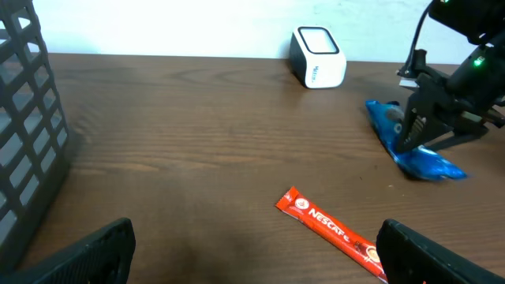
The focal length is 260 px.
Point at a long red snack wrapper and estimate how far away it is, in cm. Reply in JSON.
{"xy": [295, 205], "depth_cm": 28.2}
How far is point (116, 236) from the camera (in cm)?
8.8
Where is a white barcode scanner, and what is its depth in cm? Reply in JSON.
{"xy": [318, 60], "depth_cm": 48.1}
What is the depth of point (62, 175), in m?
0.280
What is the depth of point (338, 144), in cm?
38.6
